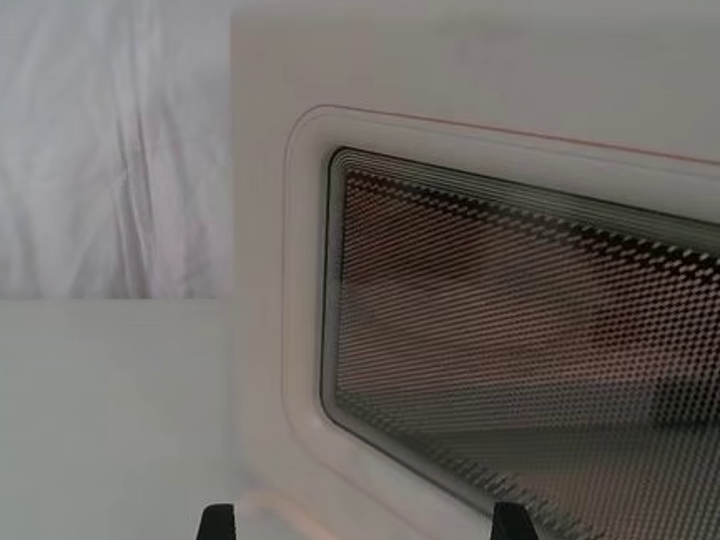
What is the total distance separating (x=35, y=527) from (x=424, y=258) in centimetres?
25.4

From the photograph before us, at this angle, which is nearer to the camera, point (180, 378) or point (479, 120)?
point (479, 120)

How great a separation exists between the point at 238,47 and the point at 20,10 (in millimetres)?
430

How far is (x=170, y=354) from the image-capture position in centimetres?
51.8

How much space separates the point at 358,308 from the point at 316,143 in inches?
2.70

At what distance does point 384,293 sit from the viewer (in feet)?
0.86

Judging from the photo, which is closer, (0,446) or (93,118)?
(0,446)

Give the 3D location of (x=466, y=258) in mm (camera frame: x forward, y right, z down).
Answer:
(236, 37, -4)

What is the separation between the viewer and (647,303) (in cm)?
19.8

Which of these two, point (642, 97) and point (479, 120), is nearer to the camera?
point (642, 97)

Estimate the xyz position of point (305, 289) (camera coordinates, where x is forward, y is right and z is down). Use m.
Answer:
(0.288, -0.024, 0.009)

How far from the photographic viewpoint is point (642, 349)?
0.665 feet

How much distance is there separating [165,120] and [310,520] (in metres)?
0.44

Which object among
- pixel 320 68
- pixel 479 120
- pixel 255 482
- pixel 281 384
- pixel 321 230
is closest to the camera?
pixel 479 120

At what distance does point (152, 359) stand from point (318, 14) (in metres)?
0.34

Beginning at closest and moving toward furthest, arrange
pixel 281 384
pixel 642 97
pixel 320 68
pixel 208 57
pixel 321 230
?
pixel 642 97
pixel 320 68
pixel 321 230
pixel 281 384
pixel 208 57

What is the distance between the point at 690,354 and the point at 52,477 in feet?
1.12

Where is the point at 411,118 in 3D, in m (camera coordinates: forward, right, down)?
(0.227, 0.017, -0.051)

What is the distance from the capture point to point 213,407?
44.8 centimetres

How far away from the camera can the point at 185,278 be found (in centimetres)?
68.7

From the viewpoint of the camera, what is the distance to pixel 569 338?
0.715 feet

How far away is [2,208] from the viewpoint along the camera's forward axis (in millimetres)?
637

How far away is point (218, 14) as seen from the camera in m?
0.61
